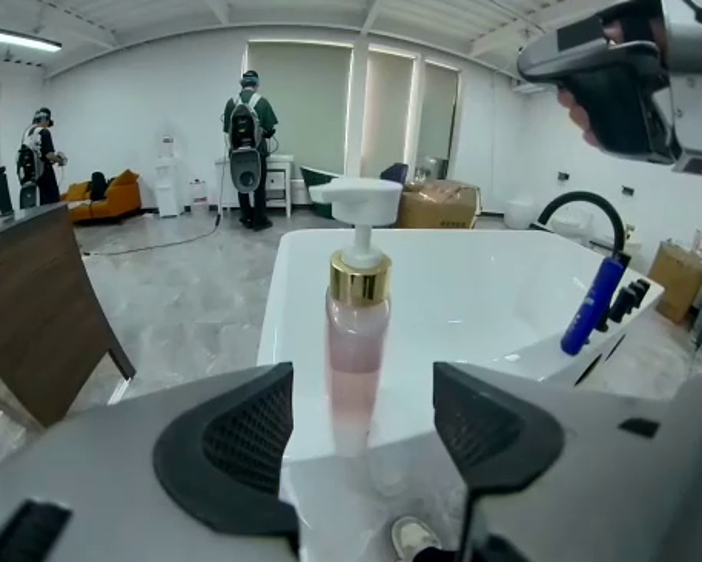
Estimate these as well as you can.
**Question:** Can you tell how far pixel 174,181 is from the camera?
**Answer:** 292 centimetres

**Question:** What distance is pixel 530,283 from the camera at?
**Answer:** 116 centimetres

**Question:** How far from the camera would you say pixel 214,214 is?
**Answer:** 316 centimetres

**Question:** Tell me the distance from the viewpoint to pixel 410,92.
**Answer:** 303 centimetres

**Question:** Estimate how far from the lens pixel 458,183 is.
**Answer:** 259 centimetres

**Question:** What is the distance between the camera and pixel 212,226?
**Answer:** 269 centimetres

